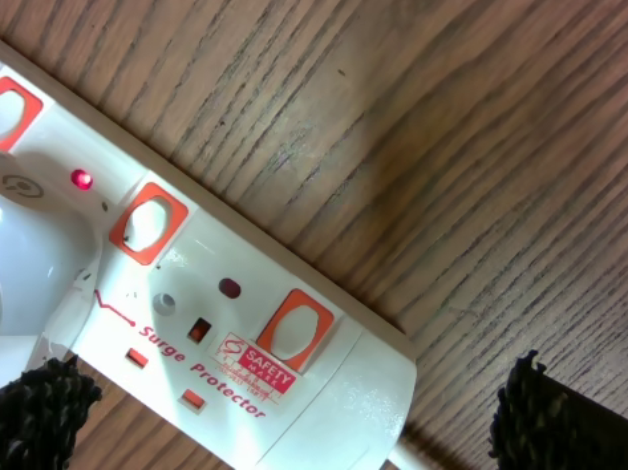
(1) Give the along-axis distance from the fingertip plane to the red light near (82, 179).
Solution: About 2.0 in.
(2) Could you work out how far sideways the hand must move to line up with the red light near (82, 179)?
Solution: It comes to 2.5 in to the left.
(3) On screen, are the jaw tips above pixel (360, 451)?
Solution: Yes.
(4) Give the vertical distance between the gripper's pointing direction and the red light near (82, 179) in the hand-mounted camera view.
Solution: Just 1.2 in up.
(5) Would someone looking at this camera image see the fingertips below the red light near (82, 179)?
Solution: Yes.
